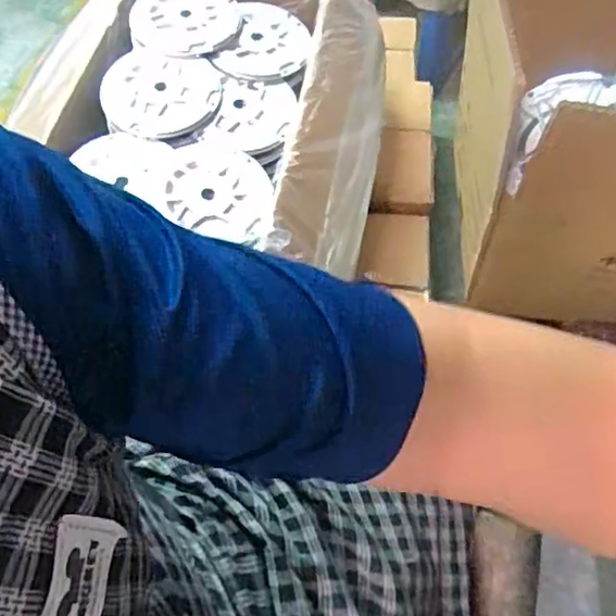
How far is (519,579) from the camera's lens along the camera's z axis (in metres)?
0.897

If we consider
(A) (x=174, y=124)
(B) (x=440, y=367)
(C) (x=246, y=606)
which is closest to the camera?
(B) (x=440, y=367)

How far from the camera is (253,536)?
0.524 m

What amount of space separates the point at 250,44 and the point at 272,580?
0.584 m

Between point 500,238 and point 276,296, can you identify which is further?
point 500,238

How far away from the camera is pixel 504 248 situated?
627 mm

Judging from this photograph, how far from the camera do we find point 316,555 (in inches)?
21.43

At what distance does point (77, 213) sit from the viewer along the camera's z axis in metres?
0.209

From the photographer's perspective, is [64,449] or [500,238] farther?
[500,238]

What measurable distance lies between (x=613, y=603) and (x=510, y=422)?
1.275 feet

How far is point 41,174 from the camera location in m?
0.208

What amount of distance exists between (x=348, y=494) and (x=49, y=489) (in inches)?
16.92

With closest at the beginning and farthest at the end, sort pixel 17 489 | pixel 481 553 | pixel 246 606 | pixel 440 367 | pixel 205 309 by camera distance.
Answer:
1. pixel 17 489
2. pixel 205 309
3. pixel 440 367
4. pixel 246 606
5. pixel 481 553

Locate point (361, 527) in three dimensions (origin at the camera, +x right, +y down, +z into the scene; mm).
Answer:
(43, 182, 594)

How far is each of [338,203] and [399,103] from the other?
0.888 feet

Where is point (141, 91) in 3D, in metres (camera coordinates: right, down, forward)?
(-0.196, -0.255, 0.730)

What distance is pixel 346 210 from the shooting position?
77.8 centimetres

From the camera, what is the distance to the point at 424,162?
958mm

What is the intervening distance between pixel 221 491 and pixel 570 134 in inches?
14.77

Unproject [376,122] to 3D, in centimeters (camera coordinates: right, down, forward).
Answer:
(7.9, -21.6, 74.2)

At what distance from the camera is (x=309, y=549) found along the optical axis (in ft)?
1.784

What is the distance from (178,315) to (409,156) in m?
0.781

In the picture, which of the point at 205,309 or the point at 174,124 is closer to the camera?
the point at 205,309
